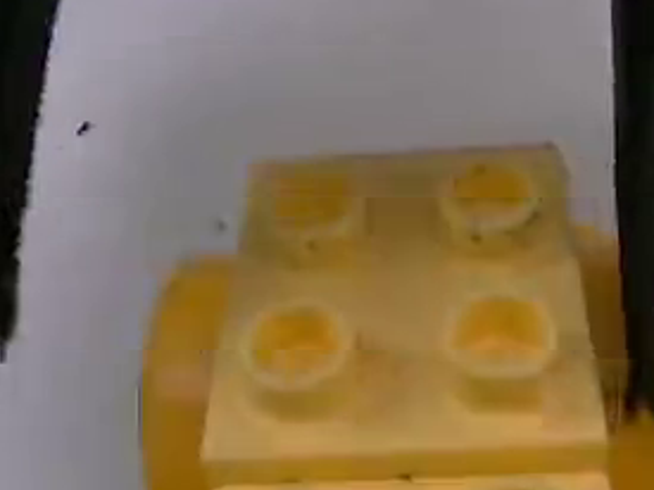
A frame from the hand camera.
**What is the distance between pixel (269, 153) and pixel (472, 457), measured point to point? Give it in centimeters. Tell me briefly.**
Straight-line distance, pixel (269, 153) to pixel (472, 457): 10 cm.

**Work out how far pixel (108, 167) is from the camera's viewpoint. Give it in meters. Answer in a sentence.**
Pixel (108, 167) has a depth from the camera of 0.17 m.

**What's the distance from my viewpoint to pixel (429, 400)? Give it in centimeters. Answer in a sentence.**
The camera is separated from pixel (429, 400) by 8 cm.

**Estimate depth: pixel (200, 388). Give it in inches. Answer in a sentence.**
The distance from the camera to pixel (200, 388) is 4 in.

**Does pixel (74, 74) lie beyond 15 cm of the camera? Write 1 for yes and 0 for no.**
1

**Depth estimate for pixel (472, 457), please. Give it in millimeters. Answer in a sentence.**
Relative to the camera, pixel (472, 457) sits at a depth of 73 mm.

